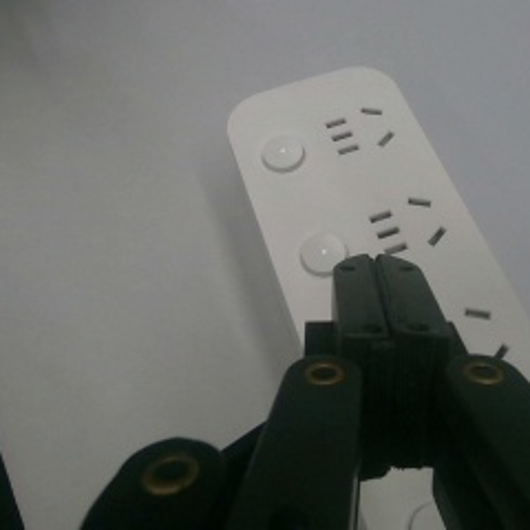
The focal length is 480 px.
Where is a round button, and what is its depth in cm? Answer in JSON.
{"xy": [325, 250], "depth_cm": 15.4}
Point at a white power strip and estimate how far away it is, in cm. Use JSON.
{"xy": [350, 191], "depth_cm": 16.4}
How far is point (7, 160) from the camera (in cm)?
21.2
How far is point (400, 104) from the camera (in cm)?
17.9
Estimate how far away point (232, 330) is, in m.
0.178
